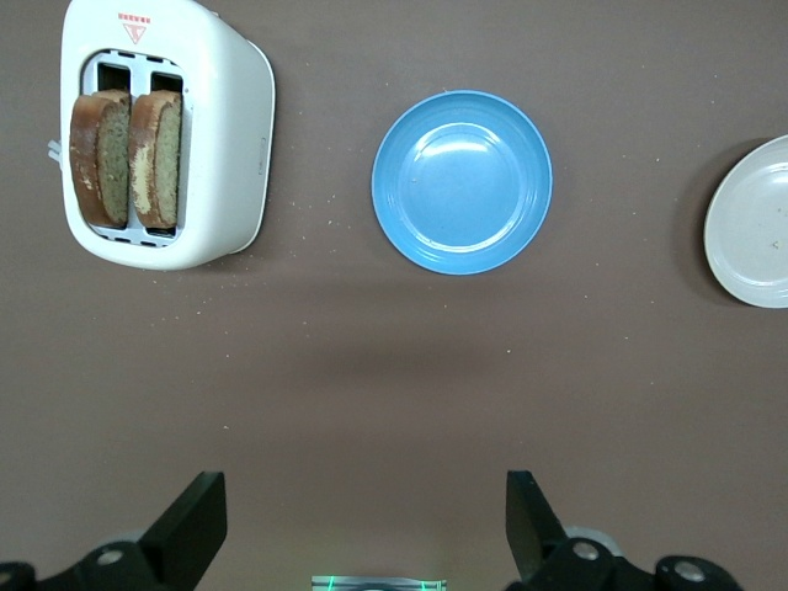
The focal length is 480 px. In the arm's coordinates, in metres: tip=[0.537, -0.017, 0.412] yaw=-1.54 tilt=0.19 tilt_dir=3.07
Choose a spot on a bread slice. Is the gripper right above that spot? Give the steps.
Bread slice: at (154, 136)
Where the gripper would land: (396, 255)
Gap right in the image ≈ -0.166 m
Gap up in the image ≈ 0.128 m
Image right, in the arm's axes = (cos(yaw), sin(yaw)) = (cos(-1.54), sin(-1.54)) = (0.031, -1.000)
Image up, in the arm's axes = (-sin(yaw), cos(yaw)) = (1.000, 0.031)
Move = gap right * image right + gap up * image up = -0.166 * (0.031, -1.000) + 0.128 * (1.000, 0.031) = (0.123, 0.170) m
Target = tip + move = (0.537, -0.017) + (0.123, 0.170) = (0.660, 0.153) m
Distance to move = sqrt(0.123^2 + 0.170^2) = 0.210 m
Lined up (within 0.02 m)? 0.210 >= 0.02, so no
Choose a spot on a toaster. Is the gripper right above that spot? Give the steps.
Toaster: at (136, 46)
Where the gripper would land: (396, 255)
Gap right in the image ≈ -0.193 m
Gap up in the image ≈ 0.197 m
Image right, in the arm's axes = (cos(yaw), sin(yaw)) = (cos(-1.54), sin(-1.54)) = (0.031, -1.000)
Image up, in the arm's axes = (-sin(yaw), cos(yaw)) = (1.000, 0.031)
Move = gap right * image right + gap up * image up = -0.193 * (0.031, -1.000) + 0.197 * (1.000, 0.031) = (0.191, 0.199) m
Target = tip + move = (0.537, -0.017) + (0.191, 0.199) = (0.728, 0.182) m
Distance to move = sqrt(0.191^2 + 0.199^2) = 0.276 m
Lined up (within 0.02 m)? 0.276 >= 0.02, so no
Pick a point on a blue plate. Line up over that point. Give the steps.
Blue plate: at (461, 172)
Where the gripper would land: (396, 255)
Gap right in the image ≈ 0.076 m
Gap up in the image ≈ 0.094 m
Image right, in the arm's axes = (cos(yaw), sin(yaw)) = (cos(-1.54), sin(-1.54)) = (0.031, -1.000)
Image up, in the arm's axes = (-sin(yaw), cos(yaw)) = (1.000, 0.031)
Move = gap right * image right + gap up * image up = 0.076 * (0.031, -1.000) + 0.094 * (1.000, 0.031) = (0.096, -0.073) m
Target = tip + move = (0.537, -0.017) + (0.096, -0.073) = (0.633, -0.090) m
Distance to move = sqrt(0.096^2 + (-0.073)^2) = 0.121 m
Lined up before moving (within 0.02 m)? 0.121 >= 0.02, so no
